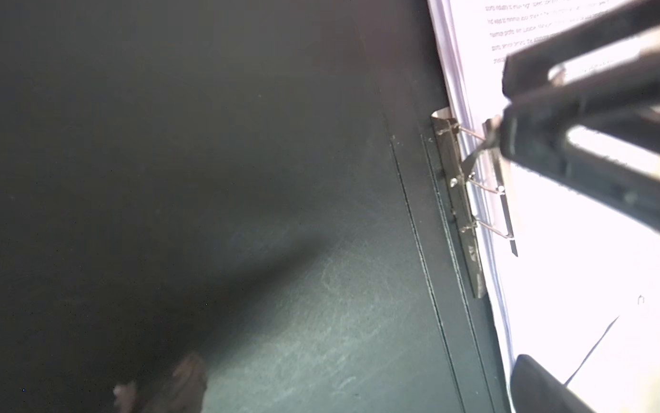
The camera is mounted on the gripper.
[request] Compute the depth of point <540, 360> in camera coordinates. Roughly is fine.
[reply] 0.21 meters.
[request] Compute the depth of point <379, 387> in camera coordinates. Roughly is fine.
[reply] 0.15 meters.
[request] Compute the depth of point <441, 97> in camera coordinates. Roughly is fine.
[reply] 0.16 meters.
